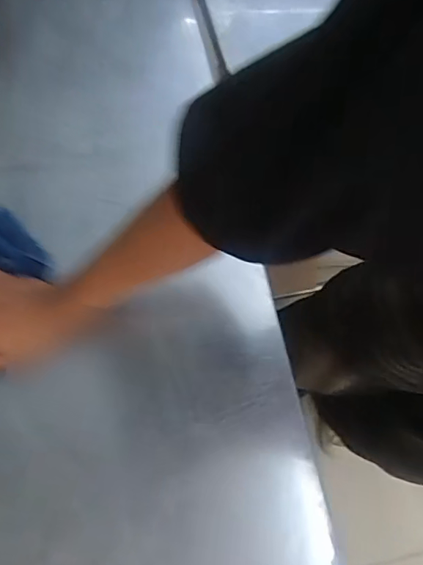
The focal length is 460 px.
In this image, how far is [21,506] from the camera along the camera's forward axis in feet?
1.472

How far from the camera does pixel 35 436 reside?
47.3 centimetres

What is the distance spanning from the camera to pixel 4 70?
578 mm

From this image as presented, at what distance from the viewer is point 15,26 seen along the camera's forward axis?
0.616 m

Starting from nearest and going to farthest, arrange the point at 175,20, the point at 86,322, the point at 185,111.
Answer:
the point at 185,111, the point at 86,322, the point at 175,20

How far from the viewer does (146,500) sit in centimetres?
48.1

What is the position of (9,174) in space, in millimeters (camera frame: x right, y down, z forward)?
(-251, -134, 533)

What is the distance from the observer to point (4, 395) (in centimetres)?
47.6

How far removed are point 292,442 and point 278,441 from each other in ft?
0.047

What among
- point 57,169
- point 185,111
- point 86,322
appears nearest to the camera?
point 185,111

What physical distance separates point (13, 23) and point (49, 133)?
0.219 metres

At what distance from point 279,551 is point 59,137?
52.2 cm

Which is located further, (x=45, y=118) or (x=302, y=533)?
(x=45, y=118)

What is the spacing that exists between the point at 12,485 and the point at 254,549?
247 mm

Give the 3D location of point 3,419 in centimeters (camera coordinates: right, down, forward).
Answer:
(-21.9, 14.0, 47.0)

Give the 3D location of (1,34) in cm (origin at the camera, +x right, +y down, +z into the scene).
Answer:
(-30.4, -35.7, 60.5)

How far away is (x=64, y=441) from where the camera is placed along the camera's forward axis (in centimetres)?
48.0

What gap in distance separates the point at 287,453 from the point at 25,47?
0.616 metres

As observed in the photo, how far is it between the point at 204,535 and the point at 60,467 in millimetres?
158

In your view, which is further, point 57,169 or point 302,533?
point 57,169

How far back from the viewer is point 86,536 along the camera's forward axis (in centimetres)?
45.3

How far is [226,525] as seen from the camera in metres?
0.483

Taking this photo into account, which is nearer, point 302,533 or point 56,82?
point 302,533
